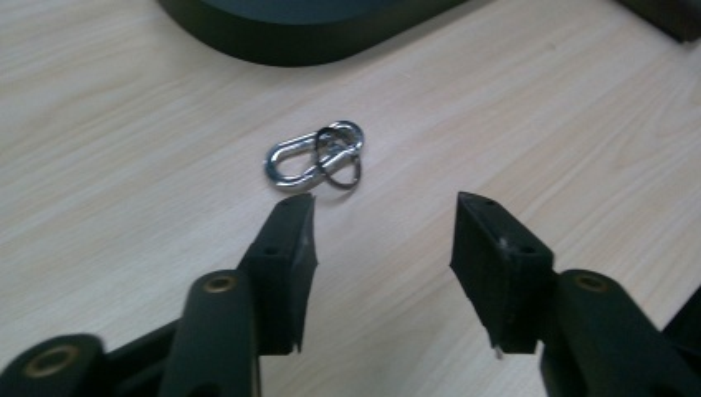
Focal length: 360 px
Measured from the camera, the closer of the spot at (214, 207) and the spot at (571, 32) is the spot at (214, 207).
Measured from the camera, the closer of the spot at (128, 25) and the spot at (518, 331) is the spot at (518, 331).
The estimated distance from the spot at (128, 25) to the spot at (214, 207) is 10.2 cm.
The spot at (232, 176) sits 16.1 cm from the camera.
